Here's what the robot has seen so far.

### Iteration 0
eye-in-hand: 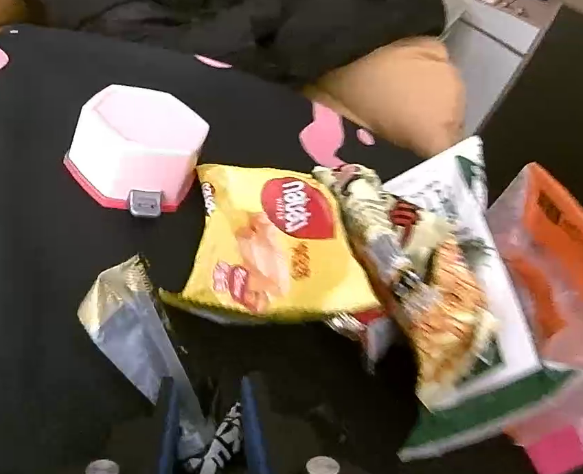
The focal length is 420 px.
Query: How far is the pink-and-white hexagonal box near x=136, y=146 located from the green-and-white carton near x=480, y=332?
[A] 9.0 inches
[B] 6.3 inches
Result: B
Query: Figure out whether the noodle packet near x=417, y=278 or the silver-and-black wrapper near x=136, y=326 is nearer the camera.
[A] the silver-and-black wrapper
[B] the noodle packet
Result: A
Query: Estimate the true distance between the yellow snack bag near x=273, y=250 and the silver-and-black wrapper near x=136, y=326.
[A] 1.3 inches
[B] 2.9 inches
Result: B
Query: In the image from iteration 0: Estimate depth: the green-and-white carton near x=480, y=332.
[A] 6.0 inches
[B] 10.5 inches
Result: A
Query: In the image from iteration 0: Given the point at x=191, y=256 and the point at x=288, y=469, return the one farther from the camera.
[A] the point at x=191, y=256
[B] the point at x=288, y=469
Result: A

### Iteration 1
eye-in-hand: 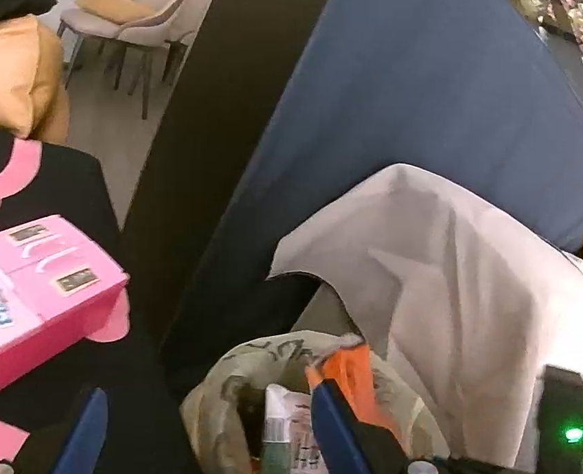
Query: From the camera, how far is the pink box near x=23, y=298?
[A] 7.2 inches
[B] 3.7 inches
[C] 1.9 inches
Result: A
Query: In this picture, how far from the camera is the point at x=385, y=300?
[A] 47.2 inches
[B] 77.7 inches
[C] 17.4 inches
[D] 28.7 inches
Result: C
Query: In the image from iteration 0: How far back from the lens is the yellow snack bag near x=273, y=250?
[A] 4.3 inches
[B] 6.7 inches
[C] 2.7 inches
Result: B

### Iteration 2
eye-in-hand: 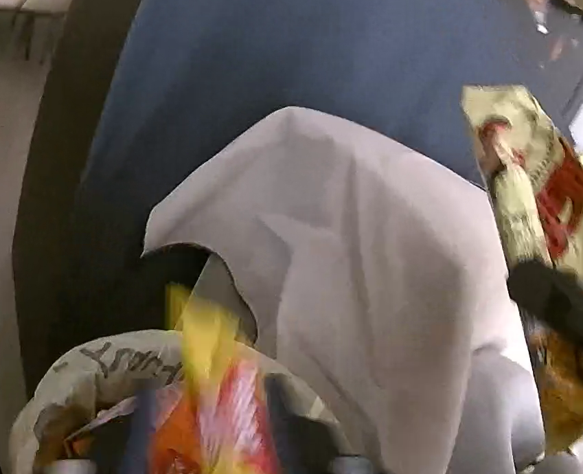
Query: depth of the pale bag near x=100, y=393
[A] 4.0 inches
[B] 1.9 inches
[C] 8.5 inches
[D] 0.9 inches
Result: C
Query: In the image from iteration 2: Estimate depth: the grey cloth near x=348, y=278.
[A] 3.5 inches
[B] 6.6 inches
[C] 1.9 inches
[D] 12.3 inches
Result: D
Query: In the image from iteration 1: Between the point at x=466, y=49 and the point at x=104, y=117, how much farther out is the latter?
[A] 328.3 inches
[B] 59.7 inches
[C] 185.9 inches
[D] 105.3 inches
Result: B
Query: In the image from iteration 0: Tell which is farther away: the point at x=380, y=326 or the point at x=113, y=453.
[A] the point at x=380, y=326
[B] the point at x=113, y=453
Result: A
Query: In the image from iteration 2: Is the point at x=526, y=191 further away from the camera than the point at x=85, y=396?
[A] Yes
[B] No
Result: B
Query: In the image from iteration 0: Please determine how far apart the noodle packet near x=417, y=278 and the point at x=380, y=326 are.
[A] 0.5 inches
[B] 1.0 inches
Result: B
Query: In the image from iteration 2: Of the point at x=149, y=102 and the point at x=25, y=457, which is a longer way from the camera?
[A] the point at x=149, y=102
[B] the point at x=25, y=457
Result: A
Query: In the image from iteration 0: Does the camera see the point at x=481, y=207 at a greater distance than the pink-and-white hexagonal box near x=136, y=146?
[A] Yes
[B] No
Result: A
